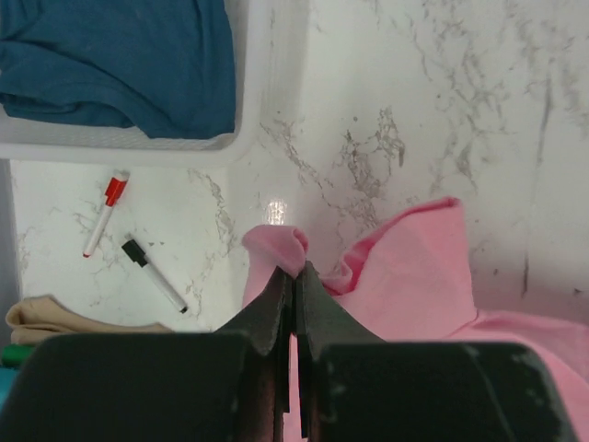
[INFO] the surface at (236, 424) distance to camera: 35 mm
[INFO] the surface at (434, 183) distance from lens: 372 mm
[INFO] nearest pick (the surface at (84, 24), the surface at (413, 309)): the surface at (413, 309)
